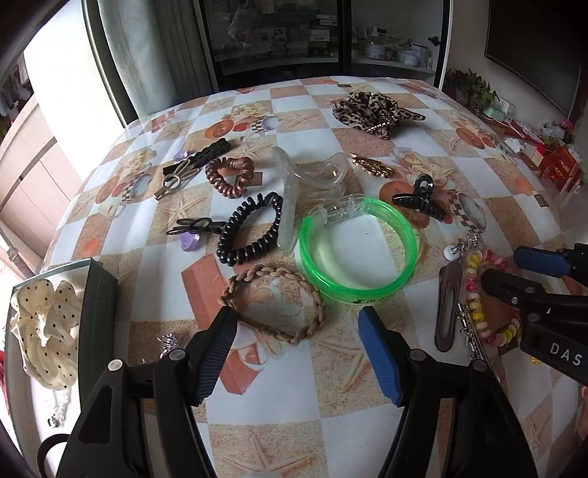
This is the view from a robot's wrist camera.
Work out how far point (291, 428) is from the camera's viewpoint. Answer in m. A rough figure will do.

0.09 metres

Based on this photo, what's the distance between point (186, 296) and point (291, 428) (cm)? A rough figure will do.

10 centimetres

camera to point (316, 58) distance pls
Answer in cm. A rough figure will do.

60 centimetres

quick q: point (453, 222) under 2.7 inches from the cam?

No

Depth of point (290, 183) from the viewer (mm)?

145 millimetres

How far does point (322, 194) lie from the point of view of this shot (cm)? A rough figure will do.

15 centimetres

